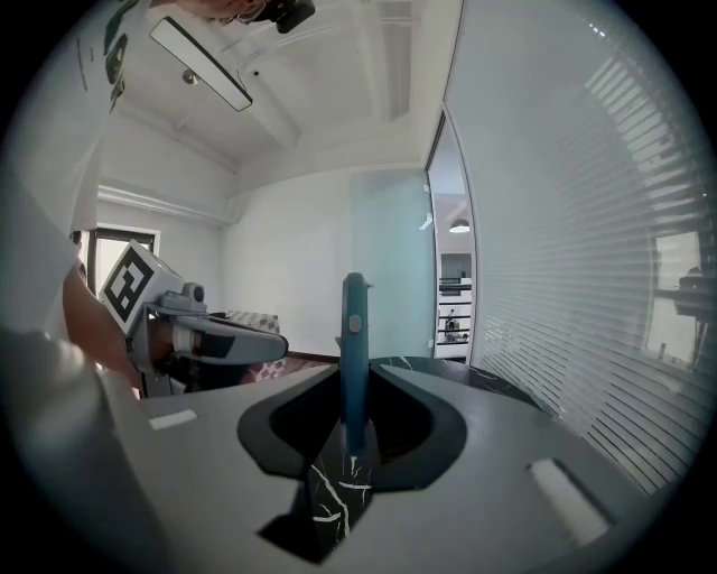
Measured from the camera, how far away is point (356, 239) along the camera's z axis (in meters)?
1.894

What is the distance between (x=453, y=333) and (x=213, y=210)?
4.036 metres

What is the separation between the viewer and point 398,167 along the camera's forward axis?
178.9cm

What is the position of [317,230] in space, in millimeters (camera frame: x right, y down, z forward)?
(-502, -646, 1986)

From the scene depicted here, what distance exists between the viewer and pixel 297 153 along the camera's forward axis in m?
2.125

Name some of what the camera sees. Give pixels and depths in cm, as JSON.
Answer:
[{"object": "teal utility knife", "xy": [355, 338], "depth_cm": 9.5}]

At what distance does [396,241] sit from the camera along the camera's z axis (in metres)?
1.821

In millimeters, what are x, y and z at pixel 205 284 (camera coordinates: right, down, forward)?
(-2398, 19, 2111)

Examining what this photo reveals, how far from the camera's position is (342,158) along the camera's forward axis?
2.010 metres

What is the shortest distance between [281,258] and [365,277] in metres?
1.143

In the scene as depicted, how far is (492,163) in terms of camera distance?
555 millimetres

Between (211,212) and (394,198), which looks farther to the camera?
(211,212)

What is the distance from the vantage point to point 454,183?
181.2 centimetres

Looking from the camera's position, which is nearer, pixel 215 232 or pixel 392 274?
pixel 392 274

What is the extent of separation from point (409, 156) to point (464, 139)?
1384 mm

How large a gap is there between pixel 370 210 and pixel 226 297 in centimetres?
256.3

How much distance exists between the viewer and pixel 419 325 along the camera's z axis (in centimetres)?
181.5

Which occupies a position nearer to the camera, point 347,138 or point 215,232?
point 347,138
